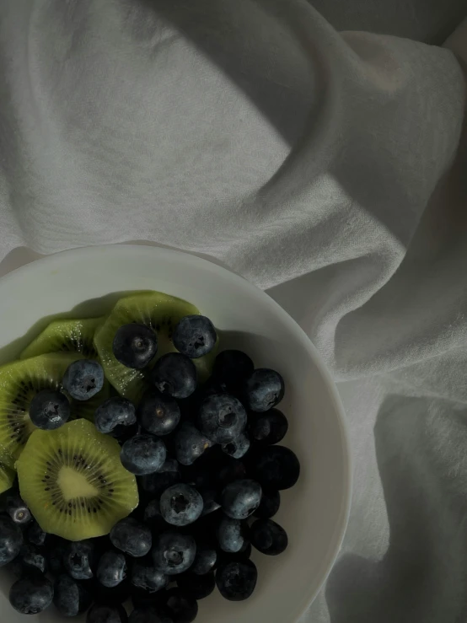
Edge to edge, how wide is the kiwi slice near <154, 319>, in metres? 0.042 metres
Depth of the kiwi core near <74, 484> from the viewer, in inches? 12.7 inches
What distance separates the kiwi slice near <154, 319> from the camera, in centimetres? 32.8 centimetres
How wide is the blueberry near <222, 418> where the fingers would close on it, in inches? 0.7 inches
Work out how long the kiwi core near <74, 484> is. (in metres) 0.015 metres
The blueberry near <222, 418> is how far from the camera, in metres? 0.315 metres
